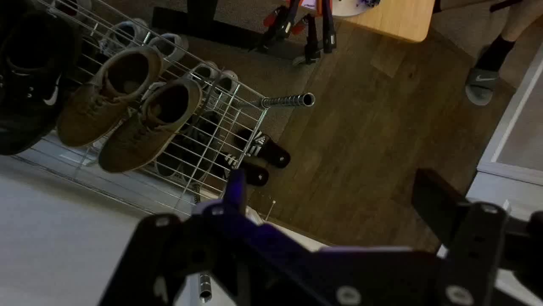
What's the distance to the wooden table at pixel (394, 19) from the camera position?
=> Around 96.1 cm.
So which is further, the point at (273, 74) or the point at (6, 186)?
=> The point at (273, 74).
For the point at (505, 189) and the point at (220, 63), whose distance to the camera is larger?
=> The point at (505, 189).
